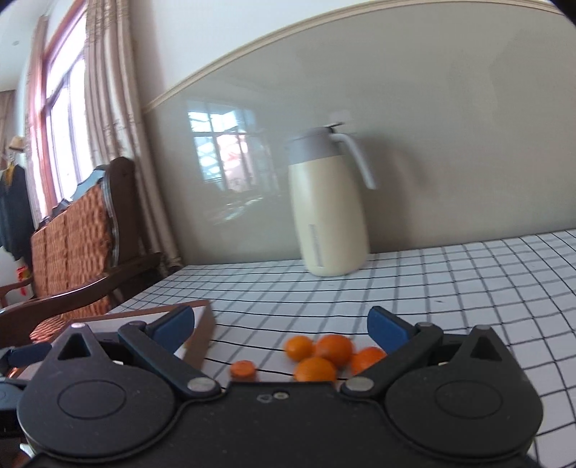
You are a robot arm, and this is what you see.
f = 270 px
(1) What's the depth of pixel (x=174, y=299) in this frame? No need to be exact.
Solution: 22 inches
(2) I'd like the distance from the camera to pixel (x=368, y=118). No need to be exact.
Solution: 20 inches
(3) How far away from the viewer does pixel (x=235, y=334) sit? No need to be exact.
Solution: 15 inches
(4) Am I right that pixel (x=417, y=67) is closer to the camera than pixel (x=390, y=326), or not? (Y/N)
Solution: N
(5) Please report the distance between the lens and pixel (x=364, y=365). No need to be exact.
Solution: 8 inches
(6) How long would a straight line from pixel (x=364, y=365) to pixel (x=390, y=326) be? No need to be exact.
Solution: 5 inches
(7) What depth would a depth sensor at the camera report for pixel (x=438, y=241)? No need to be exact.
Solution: 20 inches
